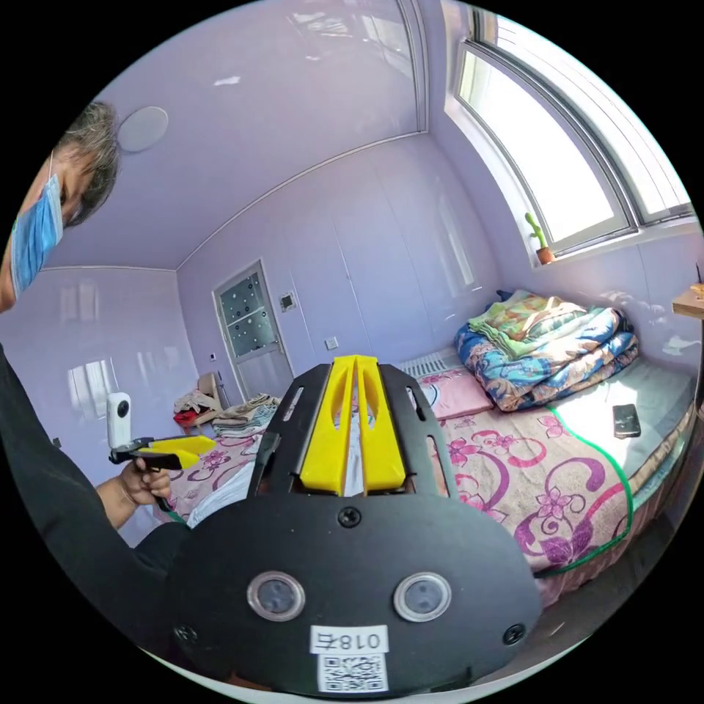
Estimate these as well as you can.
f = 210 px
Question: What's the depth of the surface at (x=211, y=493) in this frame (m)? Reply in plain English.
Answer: About 0.53m from the camera.

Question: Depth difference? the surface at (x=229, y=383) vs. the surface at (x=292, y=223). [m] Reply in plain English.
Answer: Close to 0.67m.

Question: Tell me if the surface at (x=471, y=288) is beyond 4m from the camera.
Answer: No

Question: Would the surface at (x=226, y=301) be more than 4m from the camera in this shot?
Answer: No

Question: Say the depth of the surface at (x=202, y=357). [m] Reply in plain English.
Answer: Roughly 2.62m.

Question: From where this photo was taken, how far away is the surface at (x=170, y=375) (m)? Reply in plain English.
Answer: 2.27m from the camera.

